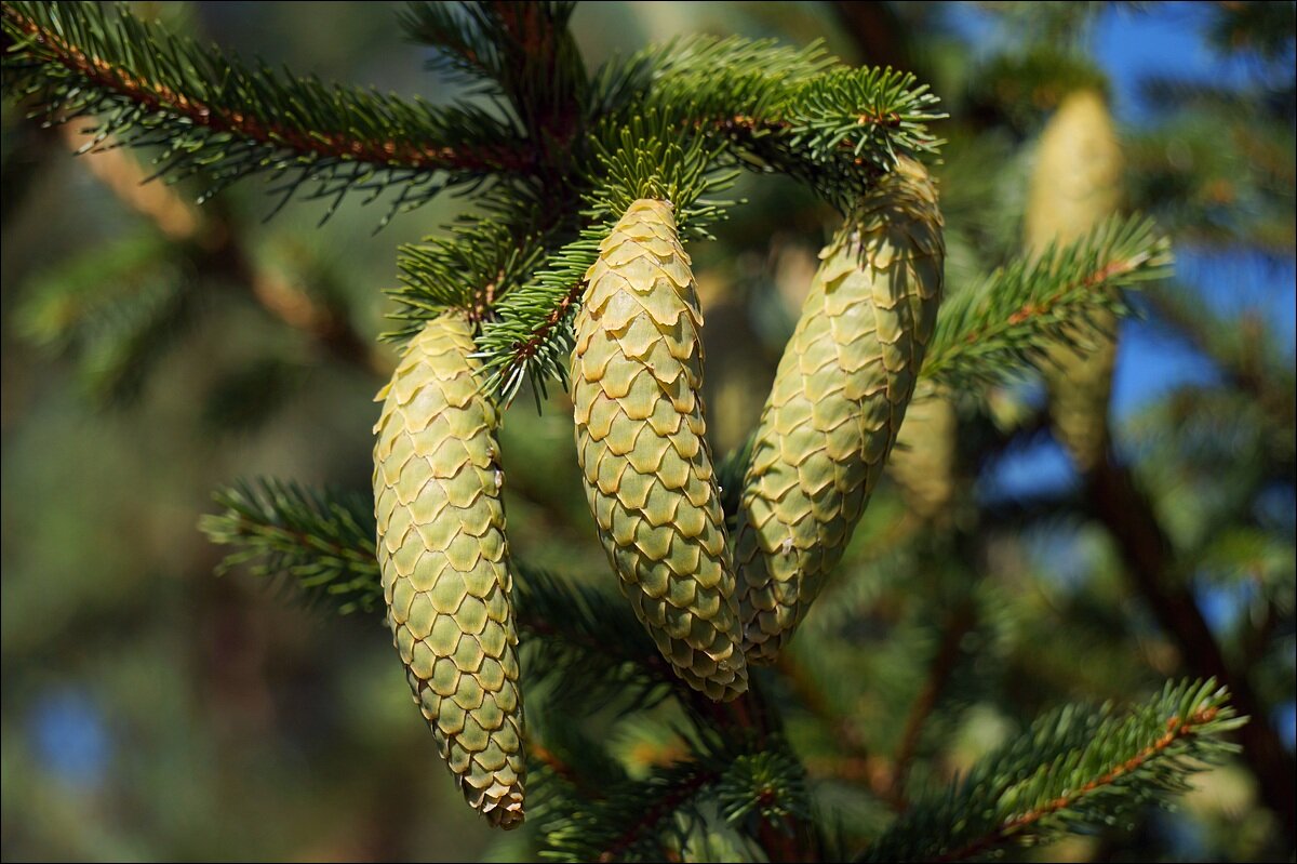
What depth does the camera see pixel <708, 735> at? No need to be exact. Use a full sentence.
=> Pixel <708, 735> lies at roughly 49 cm from the camera.
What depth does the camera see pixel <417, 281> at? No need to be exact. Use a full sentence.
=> Pixel <417, 281> lies at roughly 46 cm from the camera.
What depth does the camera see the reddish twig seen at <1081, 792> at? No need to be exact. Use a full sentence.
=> The reddish twig seen at <1081, 792> lies at roughly 48 cm from the camera.
